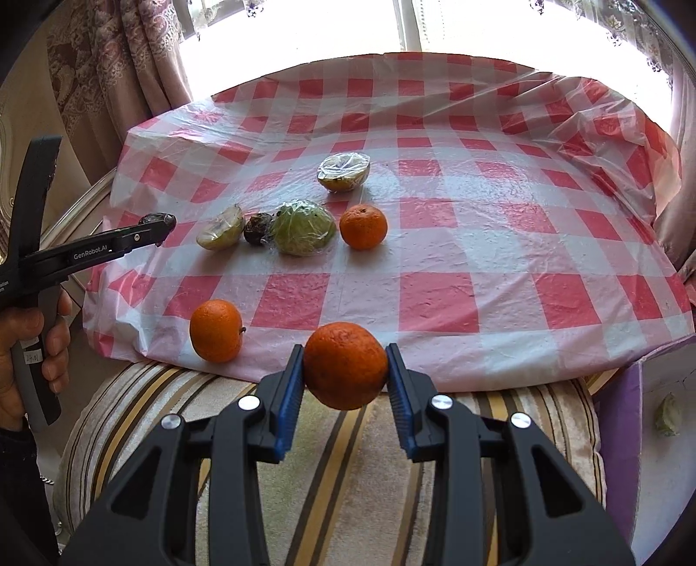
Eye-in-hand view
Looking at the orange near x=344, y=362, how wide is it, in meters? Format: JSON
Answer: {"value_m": 0.03}
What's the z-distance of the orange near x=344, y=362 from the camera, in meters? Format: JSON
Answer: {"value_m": 0.10}
